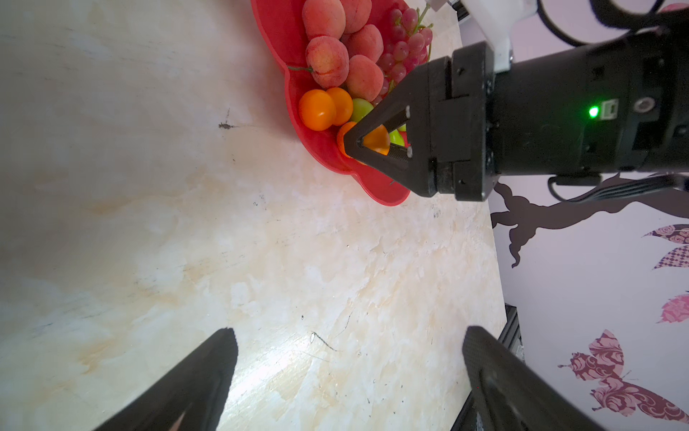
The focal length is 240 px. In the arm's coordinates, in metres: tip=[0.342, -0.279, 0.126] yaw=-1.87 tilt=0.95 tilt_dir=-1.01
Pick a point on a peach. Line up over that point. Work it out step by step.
Peach: at (324, 18)
Spot straight below the gripper: (239, 304)
Offset right in the picture ≈ 0.039 m
Offset up in the picture ≈ 0.229 m
Picture right, in the arm's axes = (cos(yaw), sin(yaw)) = (cos(-1.87), sin(-1.87)) = (-0.295, -0.956)
Picture up, in the arm's axes = (-sin(yaw), cos(yaw)) = (0.956, -0.295)
Move = offset right · picture right + offset up · picture up = 0.039 · (-0.295, -0.956) + 0.229 · (0.956, -0.295) = (0.207, -0.105) m
Goal = tip + move = (0.342, -0.279) + (0.207, -0.105) = (0.549, -0.384) m
Distance to move = √(0.207² + (-0.105)²) = 0.232 m
Lined up before moving (within 0.02 m)? 0.232 ≥ 0.02, so no
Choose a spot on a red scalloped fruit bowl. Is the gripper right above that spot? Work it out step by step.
Red scalloped fruit bowl: at (278, 15)
Spot straight below the gripper: (239, 304)
Offset right in the picture ≈ -0.001 m
Offset up in the picture ≈ 0.207 m
Picture right, in the arm's axes = (cos(yaw), sin(yaw)) = (cos(-1.87), sin(-1.87)) = (-0.295, -0.956)
Picture up, in the arm's axes = (-sin(yaw), cos(yaw)) = (0.956, -0.295)
Move = offset right · picture right + offset up · picture up = -0.001 · (-0.295, -0.956) + 0.207 · (0.956, -0.295) = (0.198, -0.060) m
Goal = tip + move = (0.342, -0.279) + (0.198, -0.060) = (0.540, -0.339) m
Distance to move = √(0.198² + (-0.060)²) = 0.207 m
Lined up (within 0.02 m)? 0.207 ≥ 0.02, so no
